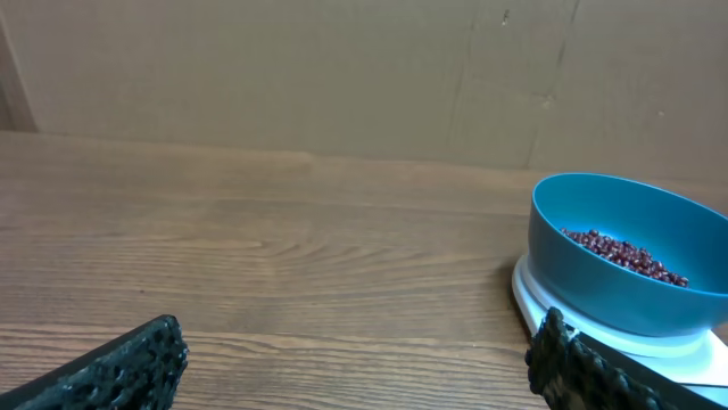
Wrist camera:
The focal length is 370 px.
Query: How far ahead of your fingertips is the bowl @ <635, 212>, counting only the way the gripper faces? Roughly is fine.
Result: The bowl @ <635, 212> lies ahead of the gripper tips, along the gripper axis, by 0.25 m.
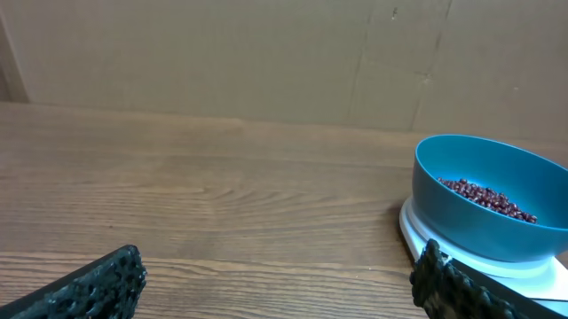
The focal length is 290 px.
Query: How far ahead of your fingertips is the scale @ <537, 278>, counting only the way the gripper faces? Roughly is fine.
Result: The scale @ <537, 278> lies ahead of the gripper tips, along the gripper axis, by 0.13 m.
